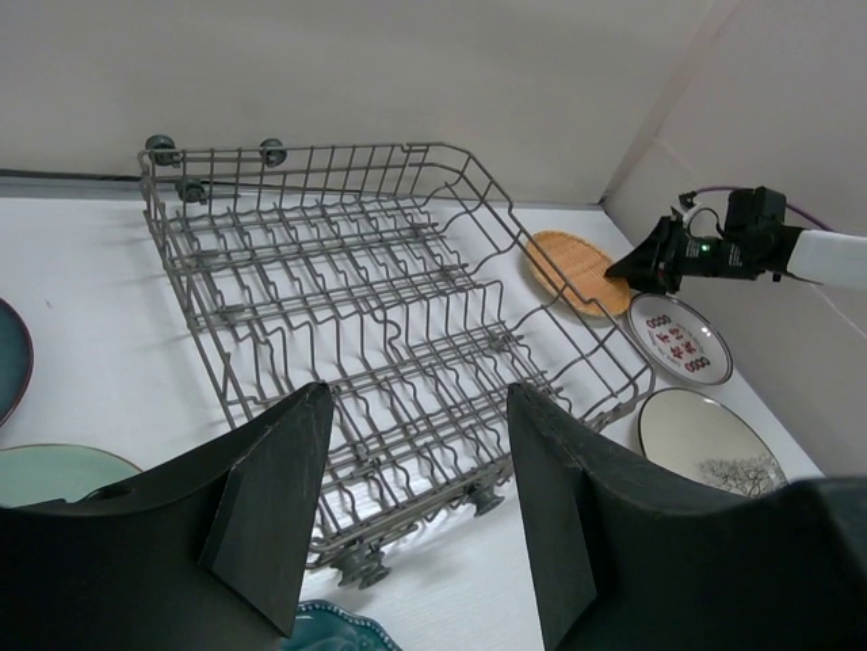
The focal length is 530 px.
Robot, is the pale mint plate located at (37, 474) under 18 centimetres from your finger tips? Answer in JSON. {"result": false}
